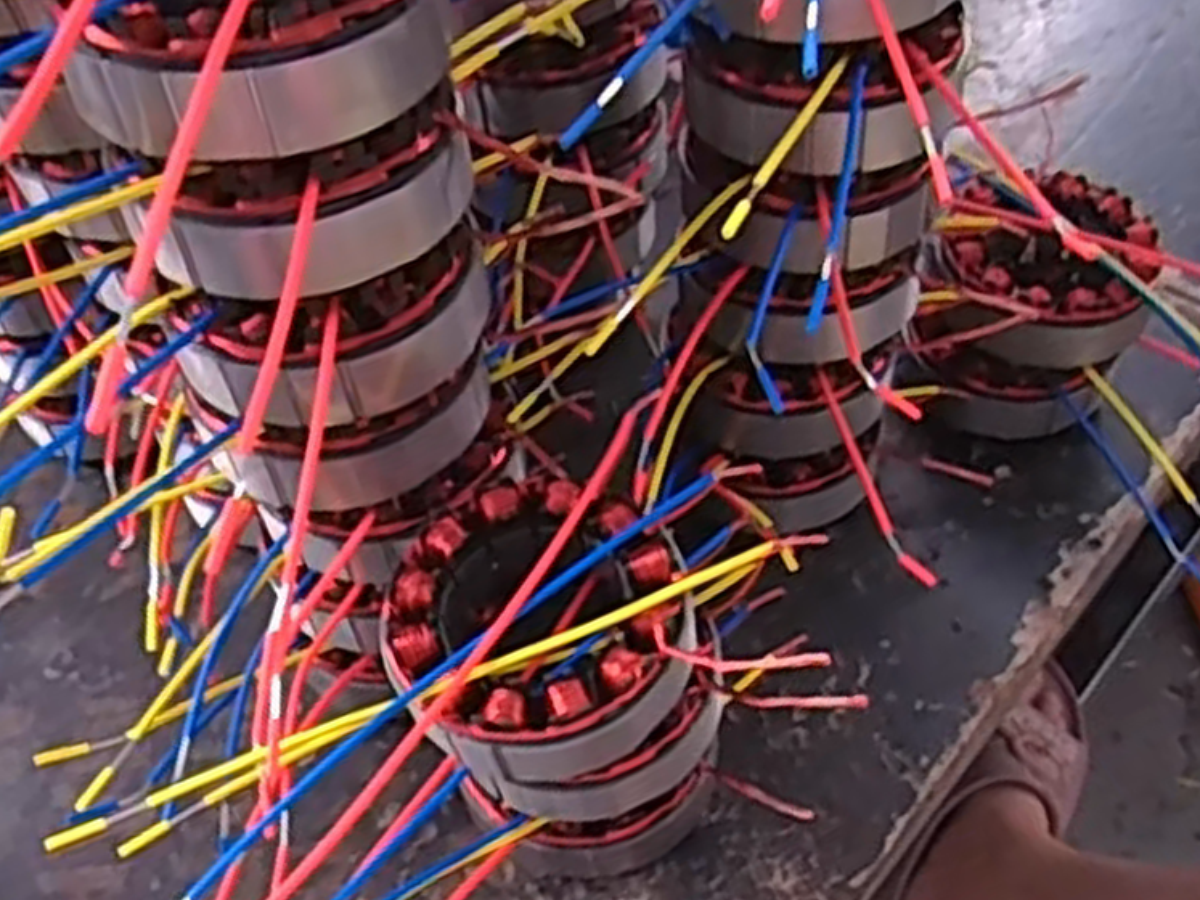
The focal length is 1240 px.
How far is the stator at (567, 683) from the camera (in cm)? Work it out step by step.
Edge pixels: (542, 475), (540, 786)
Actual size ~ 9.0 cm
Size in the image = sqrt((542 - 540)**2 + (786 - 475)**2) = 311 px
Distance from the camera = focal length * actual size / size in the image = 1240 * 9.0 / 311 = 35.9 cm
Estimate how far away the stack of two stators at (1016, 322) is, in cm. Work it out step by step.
Edge pixels: (1031, 176), (1031, 441)
Actual size ~ 10.9 cm
Size in the image = 441 - 176 = 265 px
Distance from the camera = focal length * actual size / size in the image = 1240 * 10.9 / 265 = 51.0 cm
